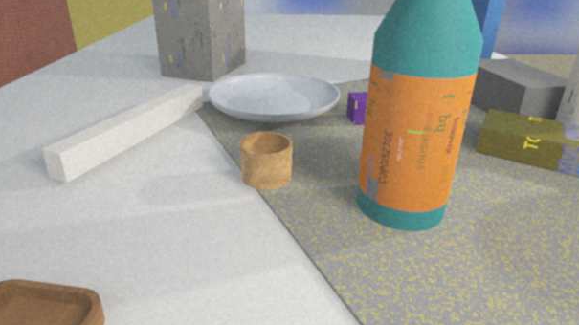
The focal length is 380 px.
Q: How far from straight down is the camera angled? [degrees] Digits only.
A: 61
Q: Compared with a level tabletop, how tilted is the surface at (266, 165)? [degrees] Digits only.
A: 89
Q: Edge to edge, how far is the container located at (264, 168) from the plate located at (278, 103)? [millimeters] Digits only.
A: 65
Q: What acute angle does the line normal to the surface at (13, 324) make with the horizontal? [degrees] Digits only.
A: 90
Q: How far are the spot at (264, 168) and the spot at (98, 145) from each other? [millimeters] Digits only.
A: 139
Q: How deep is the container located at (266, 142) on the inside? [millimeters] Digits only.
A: 26
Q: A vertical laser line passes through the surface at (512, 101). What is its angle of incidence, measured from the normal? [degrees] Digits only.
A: 90
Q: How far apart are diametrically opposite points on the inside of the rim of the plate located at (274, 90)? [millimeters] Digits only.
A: 146
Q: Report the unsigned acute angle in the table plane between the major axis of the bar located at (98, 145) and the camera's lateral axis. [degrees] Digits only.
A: 68
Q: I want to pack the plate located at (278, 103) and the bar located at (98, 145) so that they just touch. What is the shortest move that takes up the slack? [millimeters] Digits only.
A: 7
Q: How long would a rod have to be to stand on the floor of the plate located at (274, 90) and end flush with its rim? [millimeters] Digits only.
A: 16
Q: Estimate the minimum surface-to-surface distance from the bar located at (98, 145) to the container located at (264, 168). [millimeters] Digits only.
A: 112
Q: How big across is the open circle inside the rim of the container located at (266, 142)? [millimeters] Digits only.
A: 35
